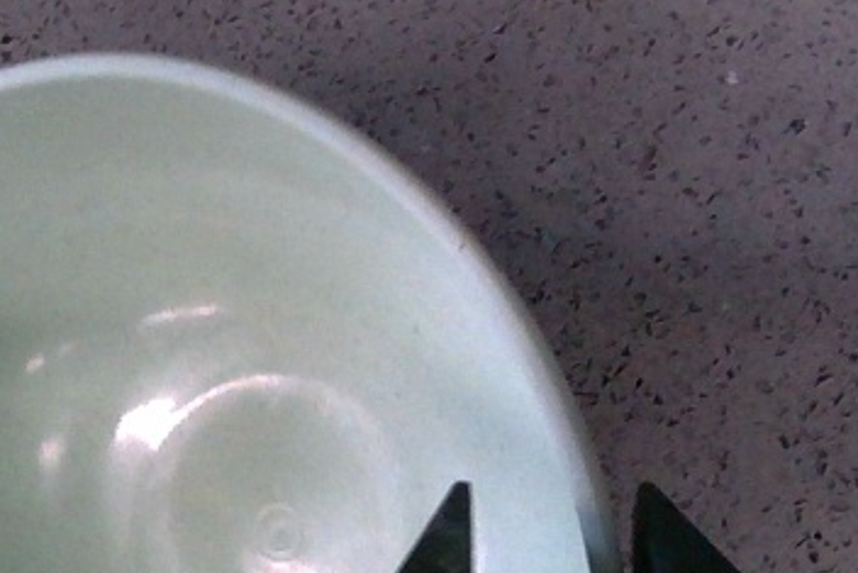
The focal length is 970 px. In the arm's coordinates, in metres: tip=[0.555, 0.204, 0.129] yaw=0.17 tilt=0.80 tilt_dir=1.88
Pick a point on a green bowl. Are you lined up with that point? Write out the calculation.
Green bowl: pixel (84, 474)
Spot straight below the gripper: (550, 528)
Gap right in the picture ≈ -0.078 m
Gap up in the picture ≈ 0.007 m
Picture right, in the arm's axes = (cos(yaw), sin(yaw)) = (cos(0.17), sin(0.17)) = (0.986, 0.169)
Picture up, in the arm's axes = (-sin(yaw), cos(yaw)) = (-0.169, 0.986)
Move = gap right · picture right + gap up · picture up = -0.078 · (0.986, 0.169) + 0.007 · (-0.169, 0.986) = (-0.078, -0.006) m
New position = tip + move = (0.555, 0.204) + (-0.078, -0.006) = (0.477, 0.198) m
Distance to move = √((-0.078)² + (-0.006)²) = 0.078 m
Lined up (within 0.02 m)? 0.078 ≥ 0.02, so no
